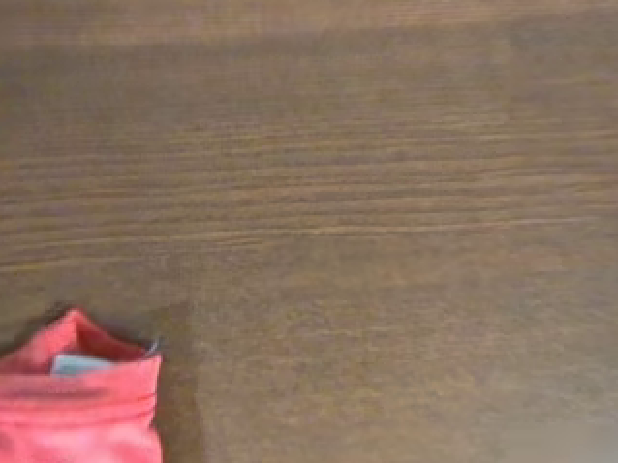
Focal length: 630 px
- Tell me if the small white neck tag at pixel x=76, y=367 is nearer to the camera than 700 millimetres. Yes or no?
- yes
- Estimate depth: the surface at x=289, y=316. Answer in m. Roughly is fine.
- The depth of the surface at x=289, y=316 is 0.30 metres.
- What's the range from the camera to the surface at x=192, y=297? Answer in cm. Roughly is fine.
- The surface at x=192, y=297 appears at a camera distance of 30 centimetres.
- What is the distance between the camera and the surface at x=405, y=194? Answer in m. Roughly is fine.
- In this image, the depth of the surface at x=405, y=194 is roughly 0.30 metres.
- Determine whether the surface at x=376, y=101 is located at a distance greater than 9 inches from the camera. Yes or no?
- yes
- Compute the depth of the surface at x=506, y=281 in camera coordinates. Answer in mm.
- In camera coordinates, the surface at x=506, y=281 has a depth of 294 millimetres.
